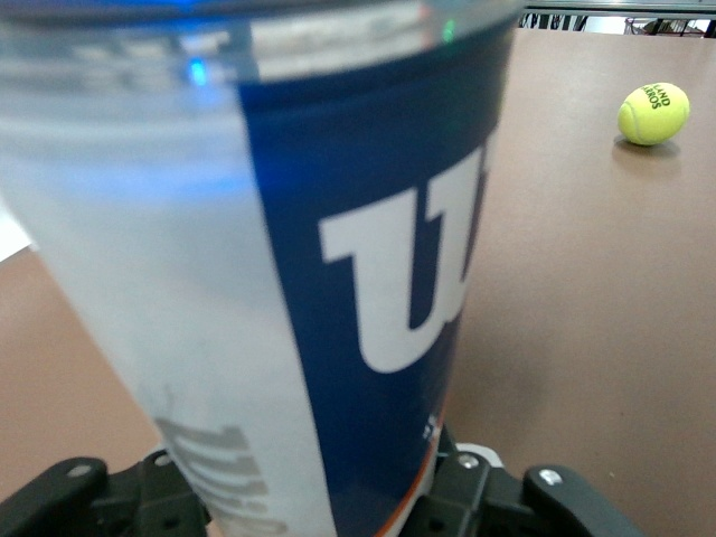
Would you say point 50,295 or the can at 336,280 is farther from the camera?
Point 50,295.
Does the photo show a ball?
Yes.
